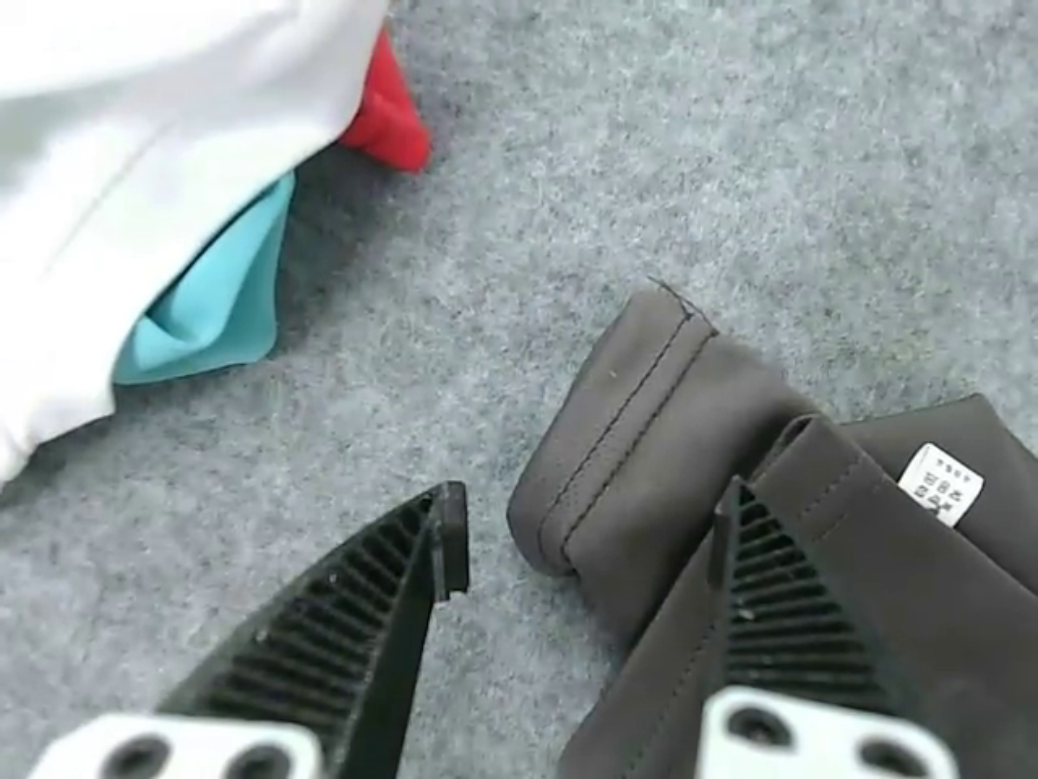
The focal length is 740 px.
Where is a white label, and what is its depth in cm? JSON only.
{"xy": [939, 482], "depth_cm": 14.9}
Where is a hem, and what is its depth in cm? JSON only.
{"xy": [626, 408], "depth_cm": 15.6}
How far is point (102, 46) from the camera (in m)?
0.105
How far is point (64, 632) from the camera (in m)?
0.157
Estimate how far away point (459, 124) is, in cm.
16.7
